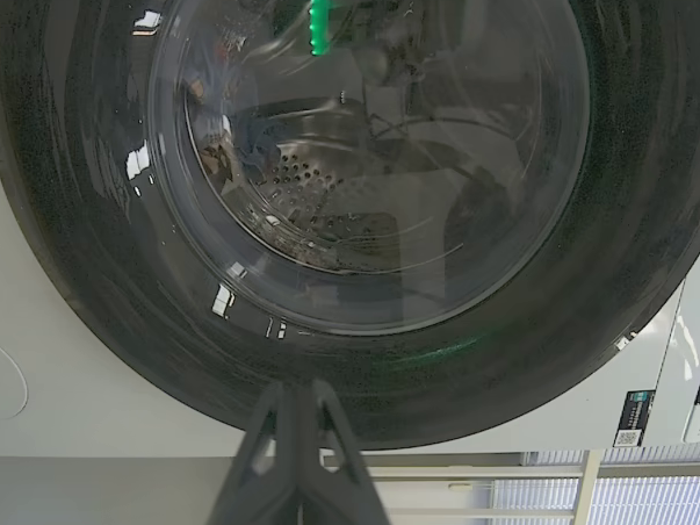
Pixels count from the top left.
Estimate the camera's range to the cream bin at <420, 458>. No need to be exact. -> I can't find the cream bin in this picture.
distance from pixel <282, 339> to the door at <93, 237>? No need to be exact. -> 6 inches
